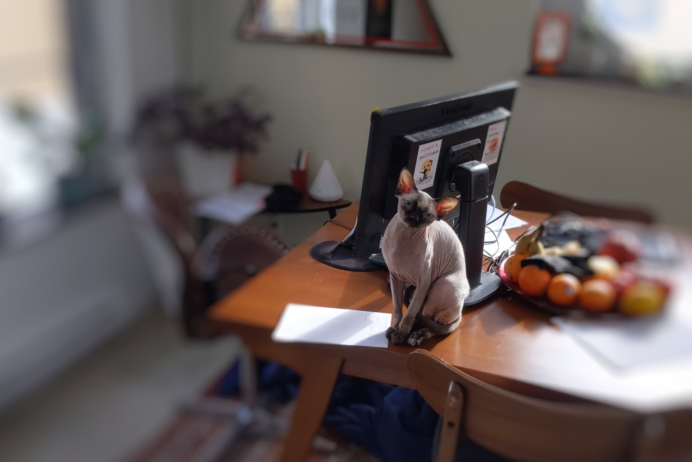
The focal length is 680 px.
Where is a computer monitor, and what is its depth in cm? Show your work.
Location: (431, 169)
Edges: (328, 264), (516, 82)
Span in pixels = sqrt((516 - 328)^2 + (264 - 82)^2) = 262 px
Real span ≈ 52.4 cm
Depth = focal length * real span / span in pixels = 680 * 52.4 / 262 = 136.0 cm
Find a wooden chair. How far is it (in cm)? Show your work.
Location: (520, 424)
Edges: (414, 386), (629, 452)
Span in pixels = sqrt((629 - 414)^2 + (452 - 386)^2) = 225 px
Real span ≈ 40.9 cm
Depth = focal length * real span / span in pixels = 680 * 40.9 / 225 = 123.6 cm
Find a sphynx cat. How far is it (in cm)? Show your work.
Location: (424, 265)
Edges: (405, 168), (427, 338)
Span in pixels = sqrt((427 - 405)^2 + (338 - 168)^2) = 171 px
Real span ≈ 33.6 cm
Depth = focal length * real span / span in pixels = 680 * 33.6 / 171 = 133.6 cm
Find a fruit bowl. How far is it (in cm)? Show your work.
Location: (546, 302)
Edges: (497, 275), (619, 316)
Span in pixels = sqrt((619 - 497)^2 + (316 - 275)^2) = 129 px
Real span ≈ 24.8 cm
Depth = focal length * real span / span in pixels = 680 * 24.8 / 129 = 130.7 cm
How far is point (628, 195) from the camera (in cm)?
124.4
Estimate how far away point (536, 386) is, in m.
1.246
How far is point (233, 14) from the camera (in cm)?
143.0
